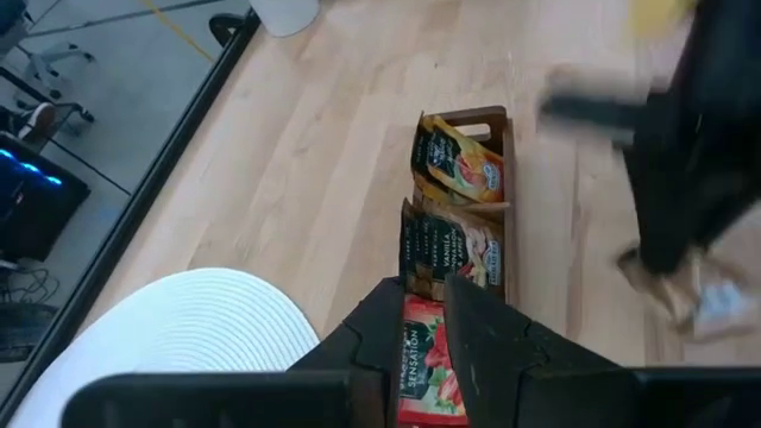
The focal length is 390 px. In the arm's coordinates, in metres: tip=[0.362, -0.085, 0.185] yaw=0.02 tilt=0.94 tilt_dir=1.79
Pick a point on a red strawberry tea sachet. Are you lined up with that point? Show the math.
Red strawberry tea sachet: pixel (432, 408)
Going straight down, the gripper lands at: (472, 388)
Gap right in the picture ≈ -0.021 m
Gap up in the picture ≈ -0.018 m
Picture right, in the arm's axes = (cos(yaw), sin(yaw)) = (cos(0.02), sin(0.02)) = (1.000, 0.020)
Picture up, in the arm's axes = (-sin(yaw), cos(yaw)) = (-0.020, 1.000)
Move = gap right × picture right + gap up × picture up = -0.021 × (1.000, 0.020) + (-0.018) × (-0.020, 1.000) = (-0.021, -0.018) m
Target = tip + move = (0.362, -0.085) + (-0.021, -0.018) = (0.341, -0.103) m
Distance to move = √((-0.021)² + (-0.018)²) = 0.028 m
Lined up (within 0.02 m)? 0.028 ≥ 0.02, so no
